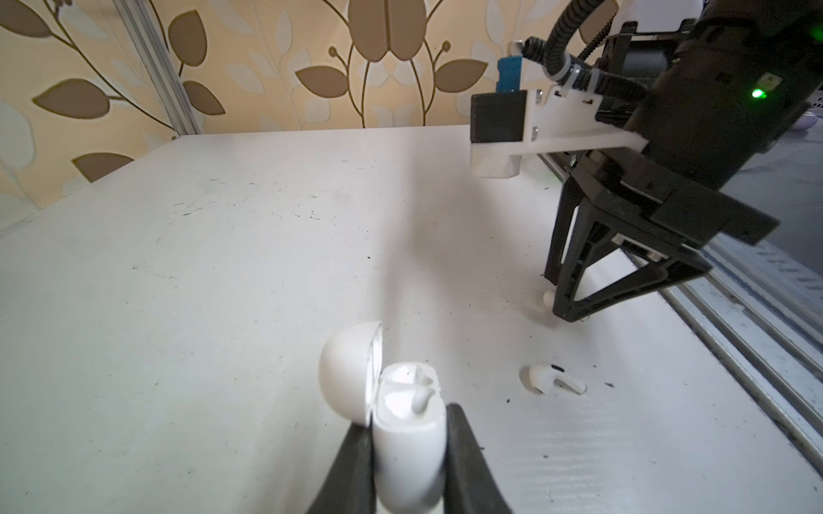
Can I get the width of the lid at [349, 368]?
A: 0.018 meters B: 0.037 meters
A
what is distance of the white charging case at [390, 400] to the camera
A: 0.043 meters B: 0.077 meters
B
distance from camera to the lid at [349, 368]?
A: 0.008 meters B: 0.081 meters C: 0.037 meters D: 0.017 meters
B
